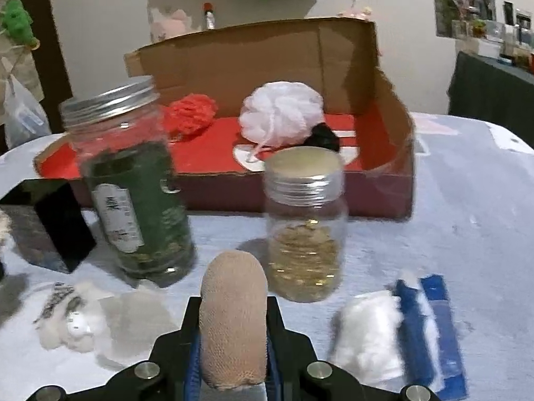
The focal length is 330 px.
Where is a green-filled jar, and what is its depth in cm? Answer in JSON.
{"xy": [141, 189], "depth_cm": 17.3}
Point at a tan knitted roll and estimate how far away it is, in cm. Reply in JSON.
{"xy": [234, 326], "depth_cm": 9.1}
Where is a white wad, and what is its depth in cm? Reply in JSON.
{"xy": [370, 336], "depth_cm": 12.9}
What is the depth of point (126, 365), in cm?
15.3
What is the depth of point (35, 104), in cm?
111.9
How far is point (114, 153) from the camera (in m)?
0.159
